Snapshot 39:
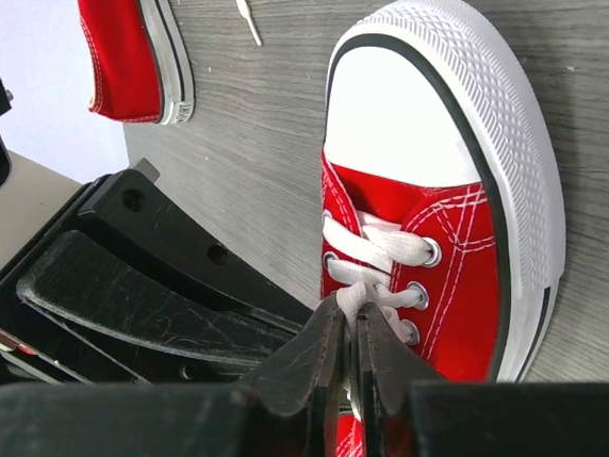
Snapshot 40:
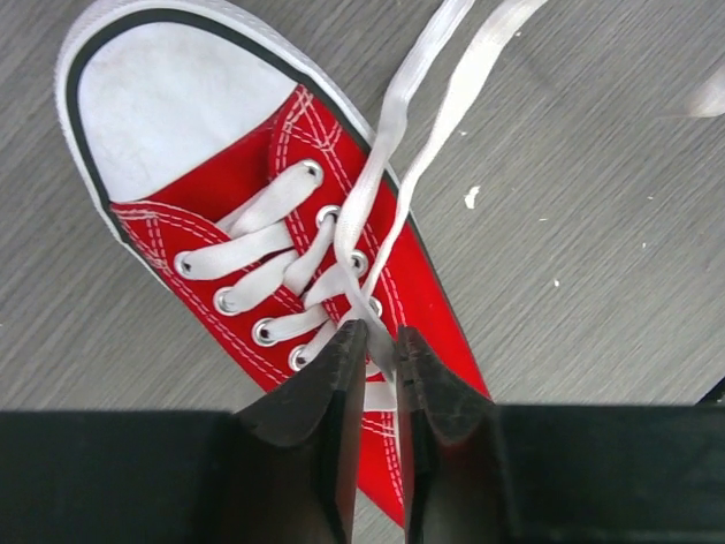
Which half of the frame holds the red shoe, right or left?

left

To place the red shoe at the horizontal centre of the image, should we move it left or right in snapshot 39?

left

